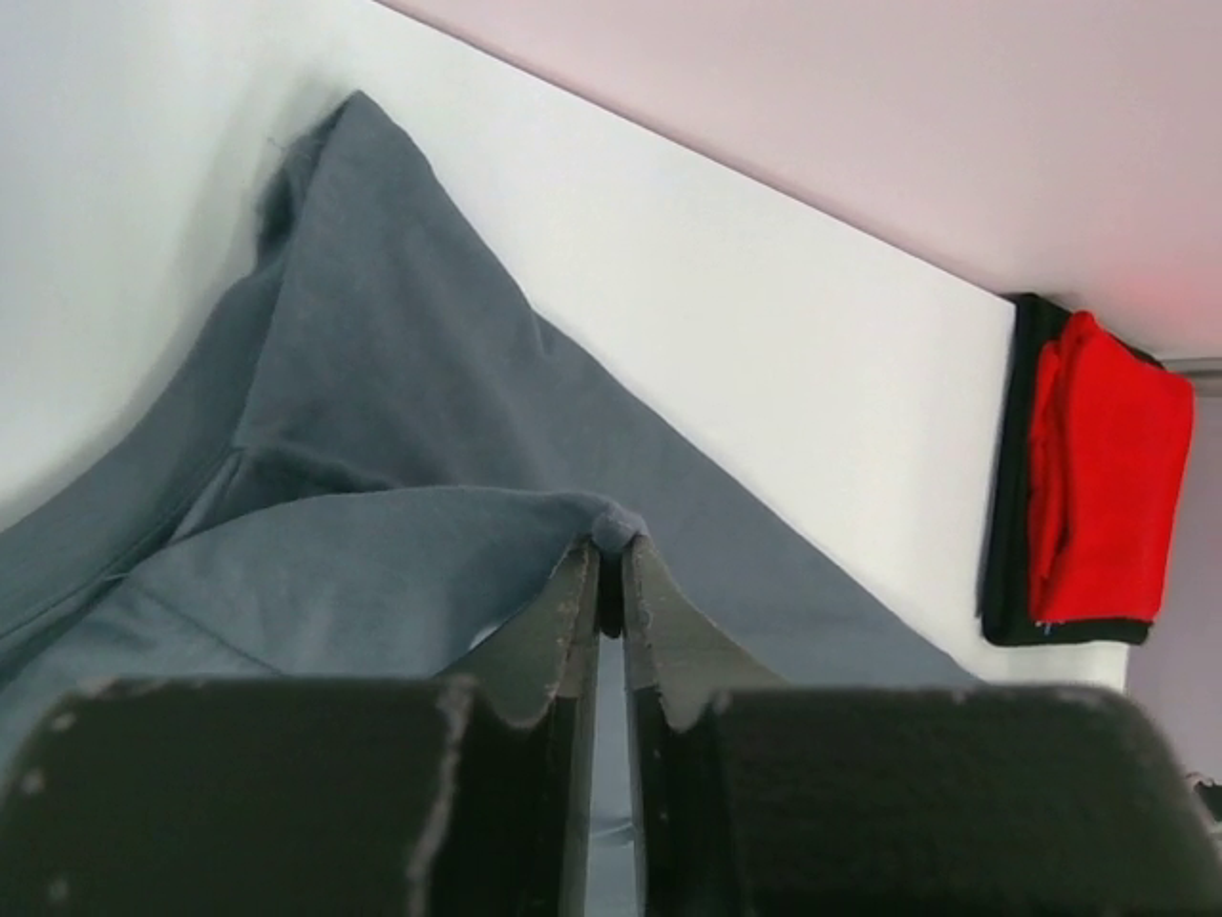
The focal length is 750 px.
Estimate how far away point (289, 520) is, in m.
0.231
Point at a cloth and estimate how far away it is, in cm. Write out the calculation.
Position in the image: (1114, 415)
Endpoints: (1087, 618), (1121, 345)
Size in the image = sqrt((1121 - 1087)^2 + (618 - 345)^2) = 275 px
Physical size: about 20.3 cm
Depth = focal length * physical size / size in the image = 750 * 20.3 / 275 = 55.4 cm
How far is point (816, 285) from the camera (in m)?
0.404
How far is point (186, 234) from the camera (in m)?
0.230
